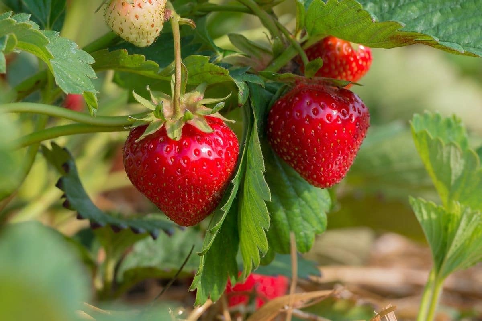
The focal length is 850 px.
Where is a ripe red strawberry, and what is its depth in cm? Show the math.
Location: (182, 156)
Opposite edges: (181, 96), (186, 226)
Span in the image = sqrt((186 - 181)**2 + (226 - 96)**2) = 130 px
Physical span ~ 4.0 cm
Distance from the camera = focal length * physical span / span in the image = 850 * 4.0 / 130 = 26.2 cm
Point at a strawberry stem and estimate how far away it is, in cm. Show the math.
Location: (176, 64)
Opposite edges: (171, 5), (178, 118)
Span in the image = sqrt((178 - 171)**2 + (118 - 5)**2) = 113 px
Physical span ~ 3.3 cm
Distance from the camera = focal length * physical span / span in the image = 850 * 3.3 / 113 = 24.8 cm
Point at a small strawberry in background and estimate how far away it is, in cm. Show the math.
Location: (318, 131)
Opposite edges: (307, 79), (330, 186)
Span in the image = sqrt((330 - 307)**2 + (186 - 79)**2) = 109 px
Physical span ~ 3.6 cm
Distance from the camera = focal length * physical span / span in the image = 850 * 3.6 / 109 = 28.1 cm
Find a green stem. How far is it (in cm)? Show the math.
Location: (63, 133)
Opposite edges: (13, 142), (130, 124)
Span in the image = sqrt((130 - 13)**2 + (142 - 124)**2) = 118 px
Physical span ~ 3.7 cm
Distance from the camera = focal length * physical span / span in the image = 850 * 3.7 / 118 = 26.7 cm
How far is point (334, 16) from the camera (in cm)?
25.5
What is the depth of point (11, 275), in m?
0.15
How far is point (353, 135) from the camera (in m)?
0.28
